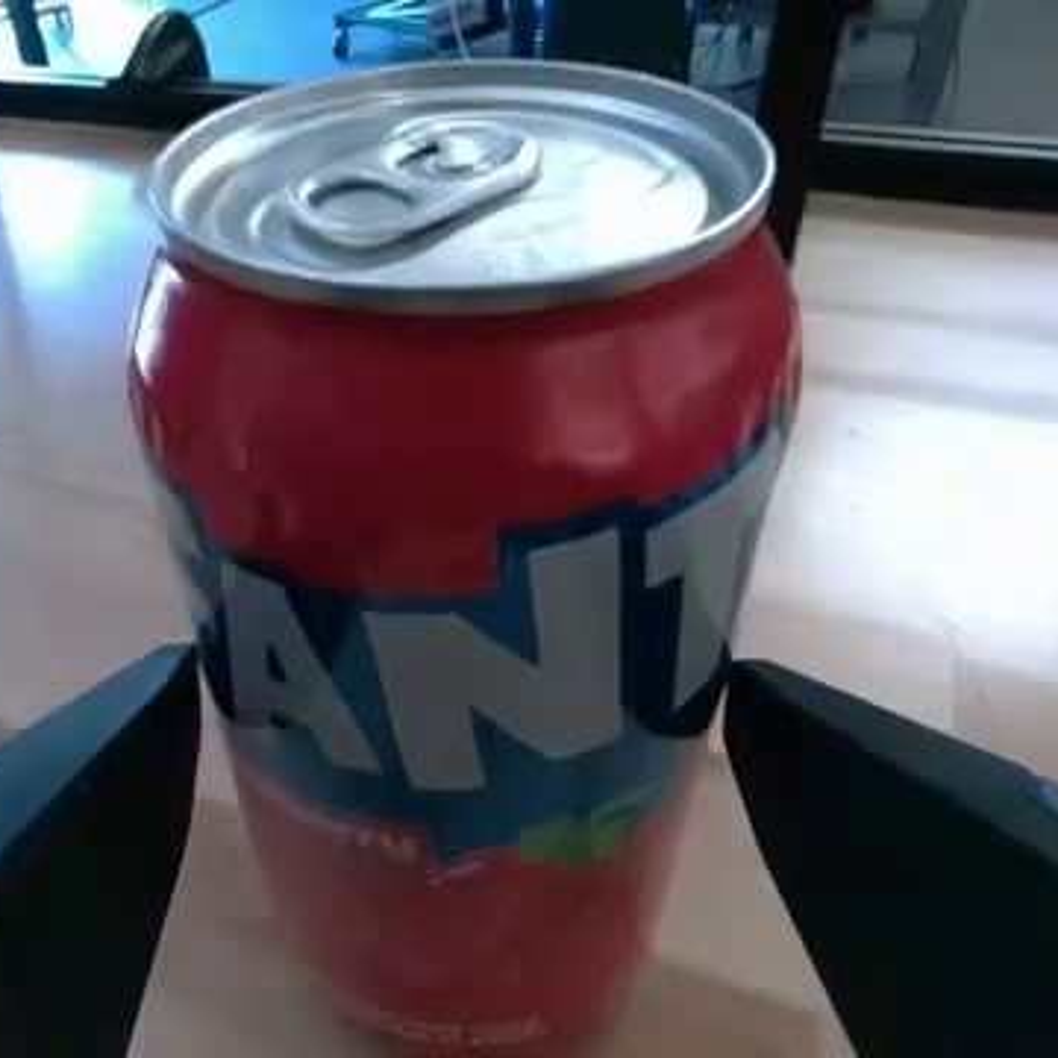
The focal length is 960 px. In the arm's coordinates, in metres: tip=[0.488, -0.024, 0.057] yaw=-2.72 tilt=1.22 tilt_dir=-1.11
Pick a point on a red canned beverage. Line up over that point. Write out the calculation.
Red canned beverage: pixel (468, 342)
Where the gripper would land: (486, 692)
Error right in the image ≈ 0.001 m
Error up in the image ≈ -0.009 m (as if seen from straight overhead; perspective puts the point's pixel above the landing spot)
Image right, in the arm's axes = (cos(yaw), sin(yaw)) = (cos(-2.72), sin(-2.72)) = (-0.912, -0.409)
Image up, in the arm's axes = (-sin(yaw), cos(yaw)) = (0.409, -0.912)
Move = error right * image right + error up * image up = 0.001 * (-0.912, -0.409) + (-0.009) * (0.409, -0.912) = (-0.005, 0.008) m
Target = tip + move = (0.488, -0.024) + (-0.005, 0.008) = (0.483, -0.016) m
Length of the move = sqrt((-0.005)^2 + 0.008^2) = 0.009 m
Lined up before the move (within 0.02 m)? 0.009 < 0.02, so yes
